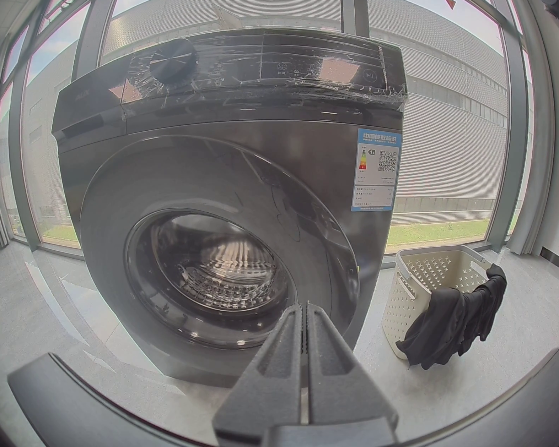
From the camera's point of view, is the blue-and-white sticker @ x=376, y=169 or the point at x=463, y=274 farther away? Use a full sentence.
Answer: For the point at x=463, y=274 versus the blue-and-white sticker @ x=376, y=169, the deeper object is the point at x=463, y=274.
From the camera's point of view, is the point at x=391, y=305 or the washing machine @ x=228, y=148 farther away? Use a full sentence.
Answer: For the washing machine @ x=228, y=148 versus the point at x=391, y=305, the deeper object is the point at x=391, y=305.
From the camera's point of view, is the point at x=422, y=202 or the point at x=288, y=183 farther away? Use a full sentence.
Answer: For the point at x=288, y=183 versus the point at x=422, y=202, the deeper object is the point at x=422, y=202.
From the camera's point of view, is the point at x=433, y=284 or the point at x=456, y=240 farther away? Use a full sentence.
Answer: For the point at x=456, y=240 versus the point at x=433, y=284, the deeper object is the point at x=456, y=240.
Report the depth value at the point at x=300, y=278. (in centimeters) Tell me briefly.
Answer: The point at x=300, y=278 is at a depth of 24.2 cm.
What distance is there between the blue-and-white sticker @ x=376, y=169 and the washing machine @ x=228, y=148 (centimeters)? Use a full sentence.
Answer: The estimated distance from the washing machine @ x=228, y=148 to the blue-and-white sticker @ x=376, y=169 is 17.9 cm.
